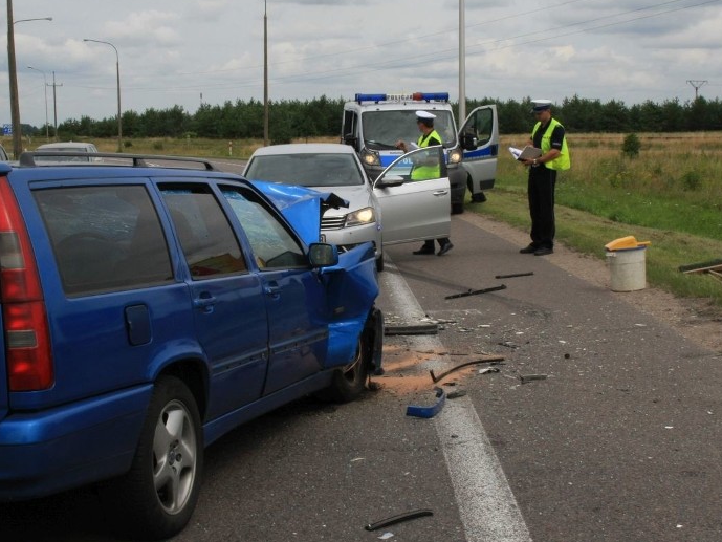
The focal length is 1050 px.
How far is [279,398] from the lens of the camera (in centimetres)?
594

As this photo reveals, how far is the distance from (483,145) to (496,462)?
18.2 metres

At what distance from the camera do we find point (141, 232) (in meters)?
4.76

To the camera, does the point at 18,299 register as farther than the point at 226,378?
No

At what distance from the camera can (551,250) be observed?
50.0 ft

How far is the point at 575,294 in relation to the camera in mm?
11567

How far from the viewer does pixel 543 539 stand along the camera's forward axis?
449 cm

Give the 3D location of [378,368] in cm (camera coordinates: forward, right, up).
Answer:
(752, 13, -70)

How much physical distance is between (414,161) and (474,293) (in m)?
4.21

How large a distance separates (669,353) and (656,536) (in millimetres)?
4076

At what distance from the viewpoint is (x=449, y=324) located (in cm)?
985

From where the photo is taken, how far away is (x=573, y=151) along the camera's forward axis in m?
53.0

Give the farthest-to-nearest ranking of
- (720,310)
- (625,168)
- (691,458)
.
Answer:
(625,168) > (720,310) > (691,458)

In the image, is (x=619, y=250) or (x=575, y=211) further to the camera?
(x=575, y=211)

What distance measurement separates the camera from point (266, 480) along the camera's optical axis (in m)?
5.41

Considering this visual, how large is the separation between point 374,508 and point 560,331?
4862 millimetres

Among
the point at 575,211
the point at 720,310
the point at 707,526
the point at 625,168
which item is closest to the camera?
the point at 707,526

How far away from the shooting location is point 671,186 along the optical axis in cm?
3151

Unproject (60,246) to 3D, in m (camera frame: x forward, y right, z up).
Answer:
(4.15, -1.18, 0.09)

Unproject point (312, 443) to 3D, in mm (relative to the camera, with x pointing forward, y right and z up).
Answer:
(6075, -278, -999)

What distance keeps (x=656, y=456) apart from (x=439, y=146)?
33.6ft

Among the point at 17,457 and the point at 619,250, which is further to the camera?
the point at 619,250

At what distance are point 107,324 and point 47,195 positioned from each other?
1.86 ft
